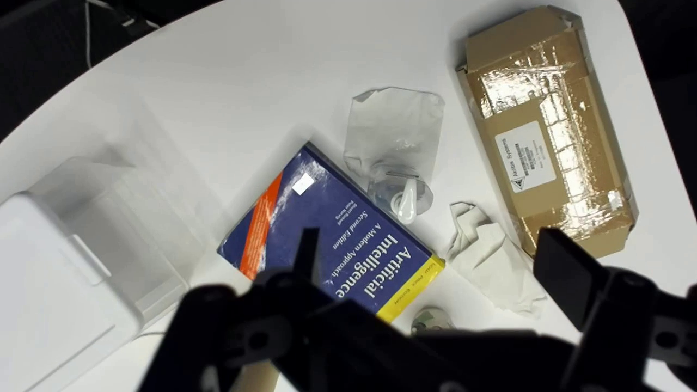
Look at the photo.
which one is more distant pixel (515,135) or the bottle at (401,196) pixel (515,135)
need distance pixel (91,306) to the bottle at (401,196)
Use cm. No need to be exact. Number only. 36
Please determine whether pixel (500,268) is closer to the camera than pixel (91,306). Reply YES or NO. NO
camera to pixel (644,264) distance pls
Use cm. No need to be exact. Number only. 55
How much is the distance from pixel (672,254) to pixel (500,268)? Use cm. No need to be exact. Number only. 23
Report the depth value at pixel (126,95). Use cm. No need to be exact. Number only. 51
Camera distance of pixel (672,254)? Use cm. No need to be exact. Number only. 54
